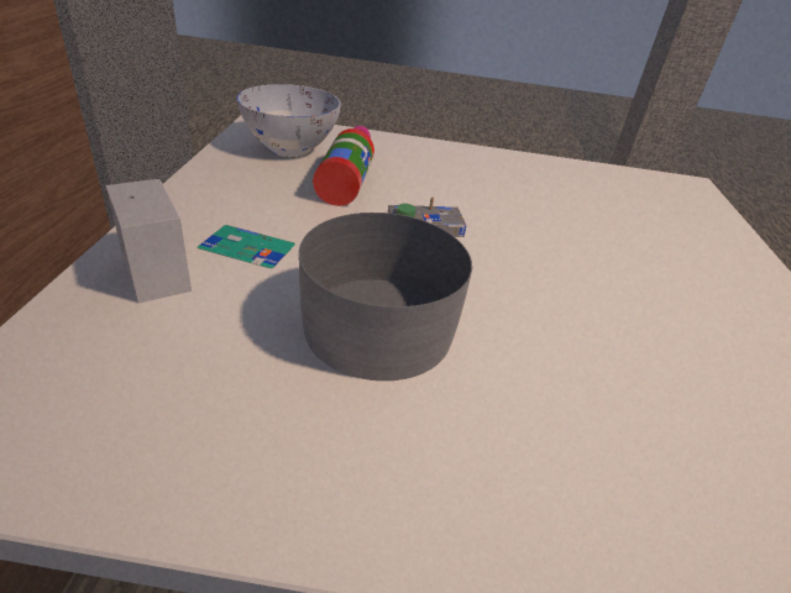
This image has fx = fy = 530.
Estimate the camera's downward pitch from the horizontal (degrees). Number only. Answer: 37
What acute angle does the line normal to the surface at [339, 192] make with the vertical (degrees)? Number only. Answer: 90
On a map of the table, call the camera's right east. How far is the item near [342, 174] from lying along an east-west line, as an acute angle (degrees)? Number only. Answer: 83
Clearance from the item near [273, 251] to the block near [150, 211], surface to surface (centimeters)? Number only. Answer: 2.3
